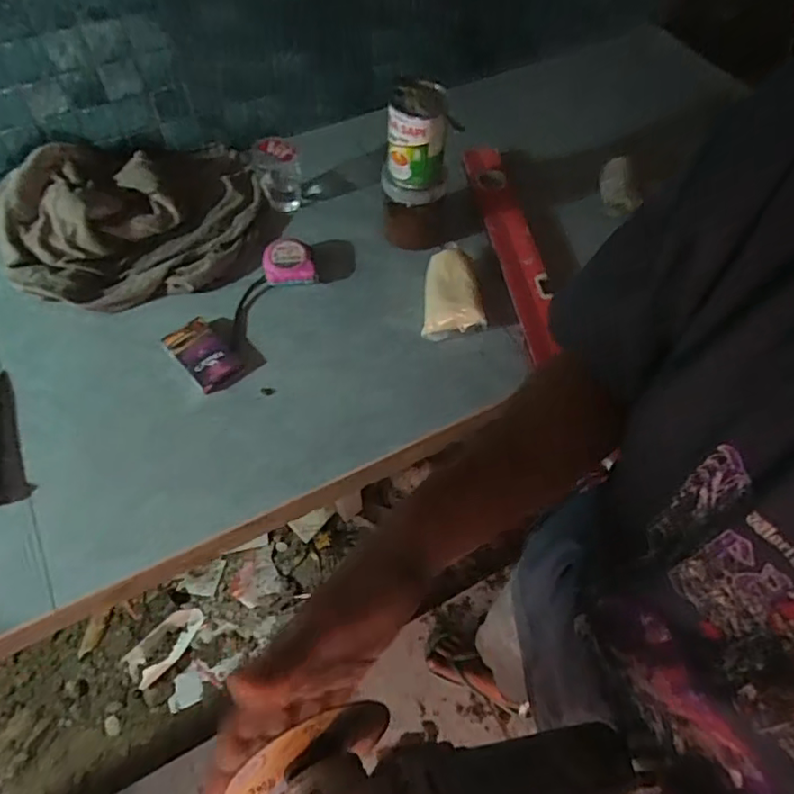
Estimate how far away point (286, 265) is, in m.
0.799
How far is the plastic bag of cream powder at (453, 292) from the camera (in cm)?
79.6
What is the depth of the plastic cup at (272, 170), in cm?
87.9
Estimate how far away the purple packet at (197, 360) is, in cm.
74.5
